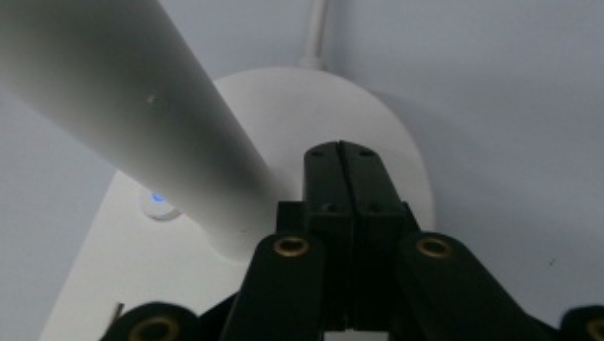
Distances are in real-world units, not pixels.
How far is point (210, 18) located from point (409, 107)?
102mm

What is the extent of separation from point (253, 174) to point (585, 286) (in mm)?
103

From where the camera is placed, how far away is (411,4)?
0.570ft

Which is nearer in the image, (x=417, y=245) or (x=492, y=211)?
(x=417, y=245)

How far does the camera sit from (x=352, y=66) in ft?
0.554

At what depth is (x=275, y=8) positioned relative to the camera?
18.9 centimetres

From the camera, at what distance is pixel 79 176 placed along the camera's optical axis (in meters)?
0.175

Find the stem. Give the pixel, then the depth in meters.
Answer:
[81,66], 0.047 meters

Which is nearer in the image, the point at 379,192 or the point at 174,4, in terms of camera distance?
the point at 379,192

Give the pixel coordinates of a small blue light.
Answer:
(158, 200)

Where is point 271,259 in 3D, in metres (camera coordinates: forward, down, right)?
(0.068, 0.014, -0.005)

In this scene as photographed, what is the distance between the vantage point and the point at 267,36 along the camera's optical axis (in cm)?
18.3

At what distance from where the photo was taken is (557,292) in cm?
12.6

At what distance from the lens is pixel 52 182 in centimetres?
17.6

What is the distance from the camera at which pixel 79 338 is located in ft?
0.386

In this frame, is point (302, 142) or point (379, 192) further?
point (302, 142)

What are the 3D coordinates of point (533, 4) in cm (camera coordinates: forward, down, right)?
(16.2, -6.4, 8.9)

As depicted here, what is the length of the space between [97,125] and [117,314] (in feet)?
0.266

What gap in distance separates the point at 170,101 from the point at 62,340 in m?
0.094
